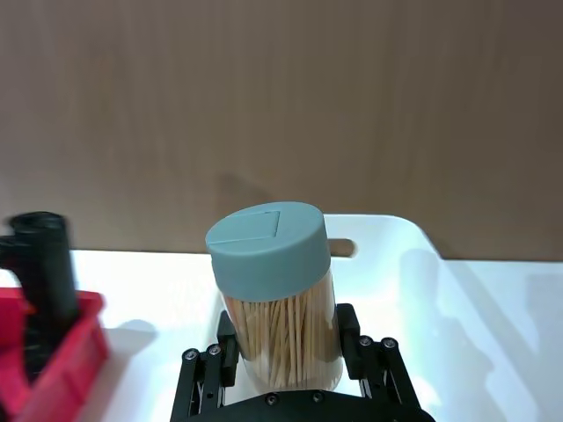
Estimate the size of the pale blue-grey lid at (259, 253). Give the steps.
Actual size ~ 4.1 cm
Opposite edges: (212, 263), (326, 240)
Apparent size = sqrt((326 - 212)**2 + (263 - 240)**2) = 116 px
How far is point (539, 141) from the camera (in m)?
0.402
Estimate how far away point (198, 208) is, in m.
0.475
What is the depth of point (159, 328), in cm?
39.2
